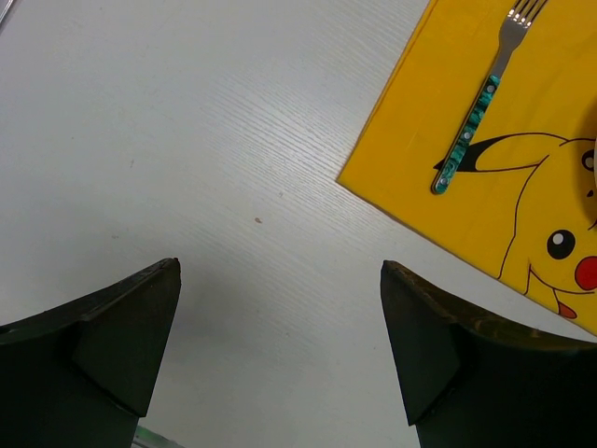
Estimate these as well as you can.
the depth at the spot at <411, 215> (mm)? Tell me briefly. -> The distance between the lens and the spot at <411, 215> is 332 millimeters.
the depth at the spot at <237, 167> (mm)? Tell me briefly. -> The distance between the lens and the spot at <237, 167> is 314 millimeters.
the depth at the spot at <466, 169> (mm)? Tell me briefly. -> The distance between the lens and the spot at <466, 169> is 333 millimeters.
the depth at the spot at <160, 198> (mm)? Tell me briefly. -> The distance between the lens and the spot at <160, 198> is 309 millimeters.
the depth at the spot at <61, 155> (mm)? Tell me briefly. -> The distance between the lens and the spot at <61, 155> is 298 millimeters.
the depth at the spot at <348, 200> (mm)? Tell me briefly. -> The distance between the lens and the spot at <348, 200> is 326 millimeters.
